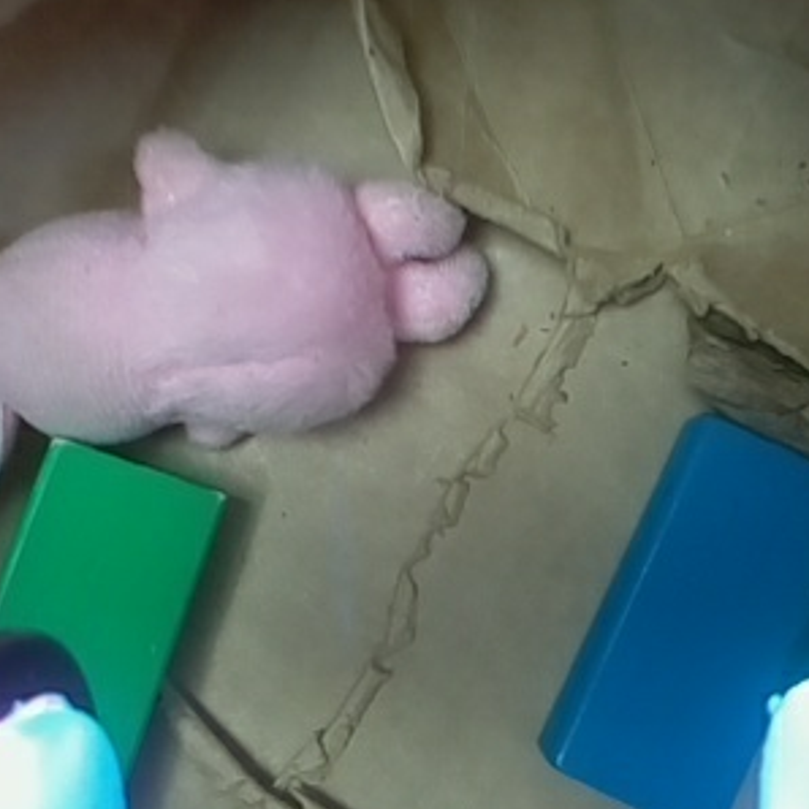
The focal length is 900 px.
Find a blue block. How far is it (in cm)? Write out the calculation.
Position in the image: (658, 720)
Opposite edges: (622, 802), (784, 450)
Size in the image = sqrt((784 - 622)^2 + (802 - 450)^2) = 387 px
Real size ≈ 6.1 cm
Distance from the camera = focal length * real size / size in the image = 900 * 6.1 / 387 = 14.2 cm
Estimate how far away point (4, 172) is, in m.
0.14
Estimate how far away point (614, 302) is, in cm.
15.6
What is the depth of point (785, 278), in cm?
15.0
